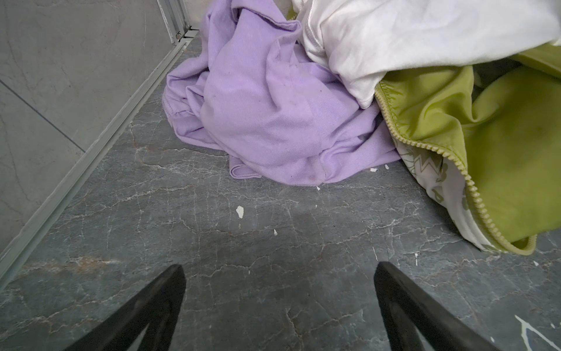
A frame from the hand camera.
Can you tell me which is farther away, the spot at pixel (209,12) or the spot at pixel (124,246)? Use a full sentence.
In terms of distance to the camera, between the spot at pixel (209,12) and the spot at pixel (124,246) the larger belongs to the spot at pixel (209,12).
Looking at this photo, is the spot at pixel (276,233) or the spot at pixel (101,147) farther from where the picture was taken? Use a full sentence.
Of the two, the spot at pixel (276,233) and the spot at pixel (101,147), the farther is the spot at pixel (101,147).
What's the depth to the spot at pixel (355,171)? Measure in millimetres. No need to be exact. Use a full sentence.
The camera is separated from the spot at pixel (355,171) by 180 mm.
